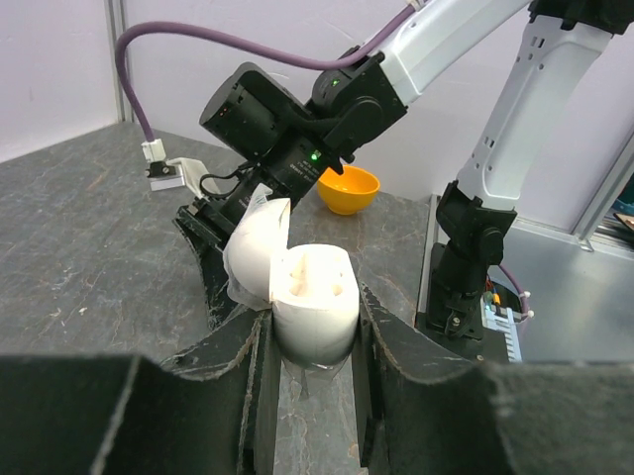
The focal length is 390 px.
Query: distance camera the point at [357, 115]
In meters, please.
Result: 0.322 m
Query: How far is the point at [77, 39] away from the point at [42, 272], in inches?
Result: 21.2 in
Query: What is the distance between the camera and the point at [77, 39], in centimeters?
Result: 74.2 cm
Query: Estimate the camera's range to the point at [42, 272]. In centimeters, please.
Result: 44.8 cm
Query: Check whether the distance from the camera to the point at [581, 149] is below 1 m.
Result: yep
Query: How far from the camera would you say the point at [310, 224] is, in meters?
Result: 0.636 m
